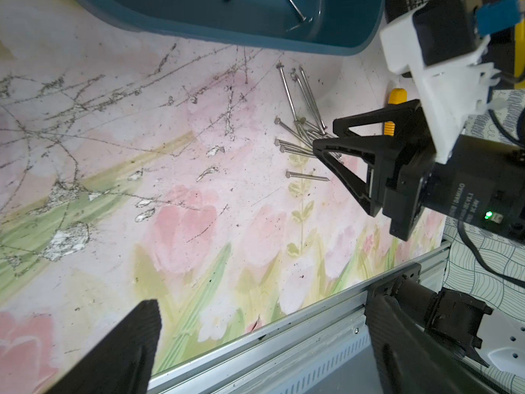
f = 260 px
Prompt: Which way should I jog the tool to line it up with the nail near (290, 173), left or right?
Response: Right.

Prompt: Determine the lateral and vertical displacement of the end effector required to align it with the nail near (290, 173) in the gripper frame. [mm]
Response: Go 29 mm right and 44 mm down.

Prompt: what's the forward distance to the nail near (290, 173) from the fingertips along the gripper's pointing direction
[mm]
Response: Estimated 188 mm.

